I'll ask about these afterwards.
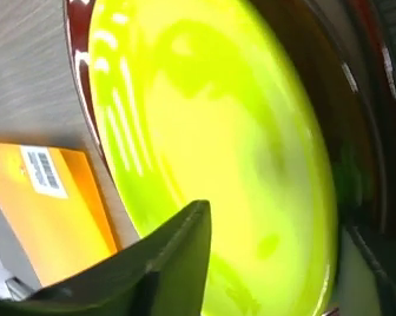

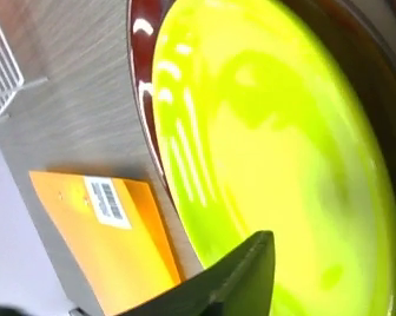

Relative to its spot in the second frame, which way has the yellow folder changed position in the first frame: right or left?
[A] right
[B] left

[B]

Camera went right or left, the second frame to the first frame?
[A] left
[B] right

[B]

